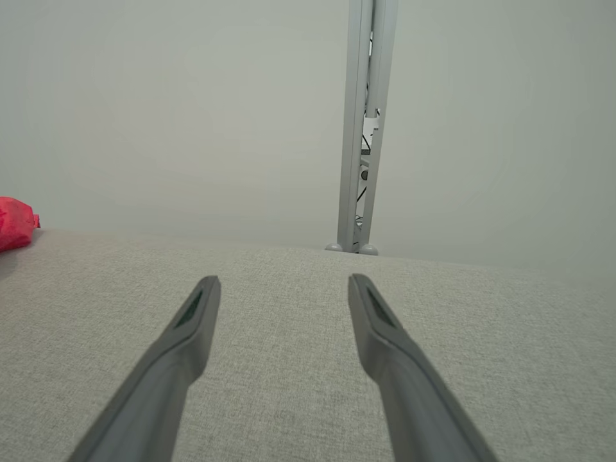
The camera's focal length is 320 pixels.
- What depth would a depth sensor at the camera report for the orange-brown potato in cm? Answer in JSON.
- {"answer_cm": null}
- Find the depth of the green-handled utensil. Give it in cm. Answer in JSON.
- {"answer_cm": null}
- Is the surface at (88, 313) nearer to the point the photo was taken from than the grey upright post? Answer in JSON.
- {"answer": true}
